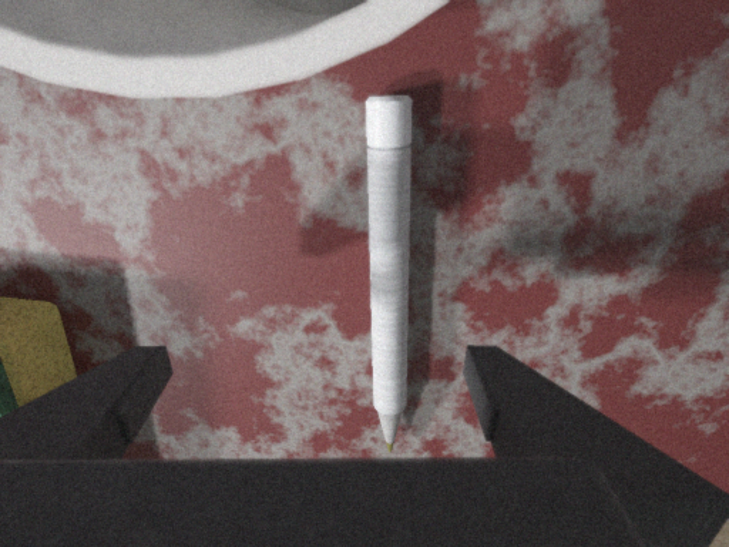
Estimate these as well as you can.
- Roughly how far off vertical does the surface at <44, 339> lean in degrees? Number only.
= 0
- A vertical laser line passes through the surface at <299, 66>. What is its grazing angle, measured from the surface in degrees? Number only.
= 90
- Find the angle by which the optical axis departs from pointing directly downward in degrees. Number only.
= 25
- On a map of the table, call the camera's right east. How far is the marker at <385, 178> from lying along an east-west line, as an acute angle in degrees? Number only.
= 88
